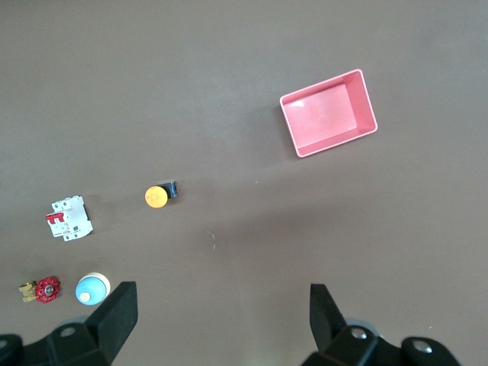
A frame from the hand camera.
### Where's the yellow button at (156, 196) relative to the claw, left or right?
Left, as far as I can tell.

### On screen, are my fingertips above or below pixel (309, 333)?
In the image, the fingertips are above pixel (309, 333).

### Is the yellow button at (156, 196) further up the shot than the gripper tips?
Yes.

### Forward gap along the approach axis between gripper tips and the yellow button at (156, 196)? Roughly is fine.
That'd be 14 in.

